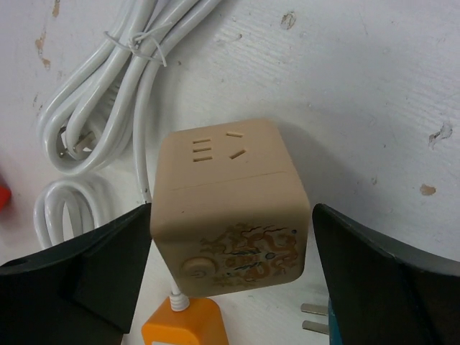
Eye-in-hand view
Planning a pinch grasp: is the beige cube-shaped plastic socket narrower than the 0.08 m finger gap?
yes

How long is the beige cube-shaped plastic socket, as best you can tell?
0.080 m

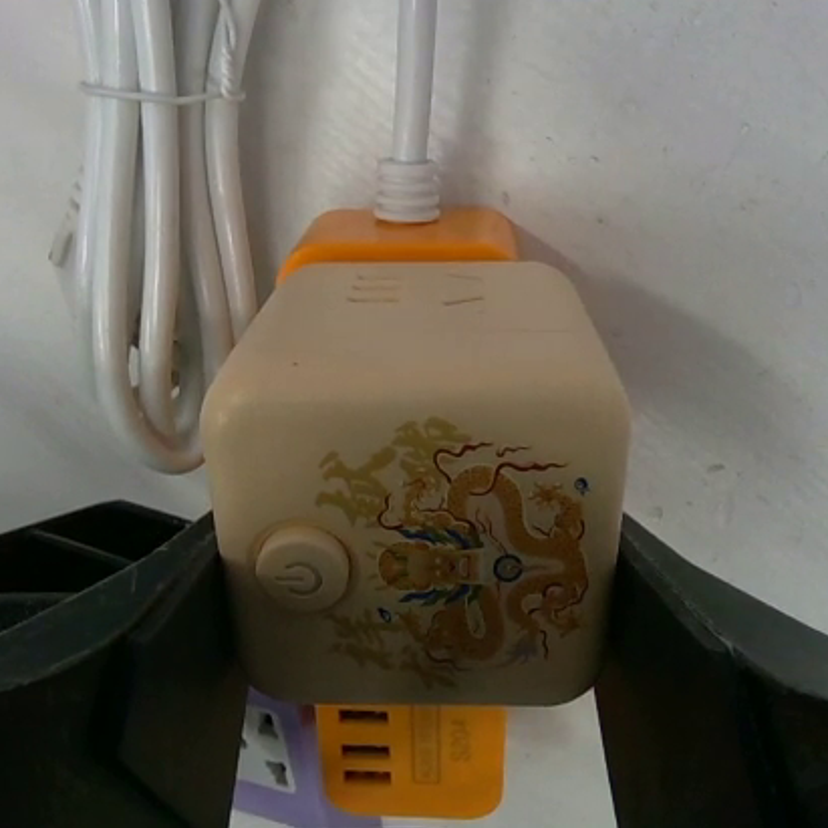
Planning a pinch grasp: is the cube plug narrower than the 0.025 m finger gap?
no

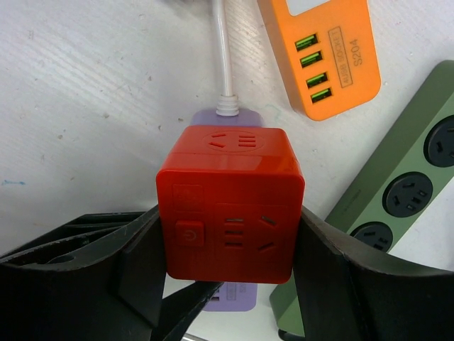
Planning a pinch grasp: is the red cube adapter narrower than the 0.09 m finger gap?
yes

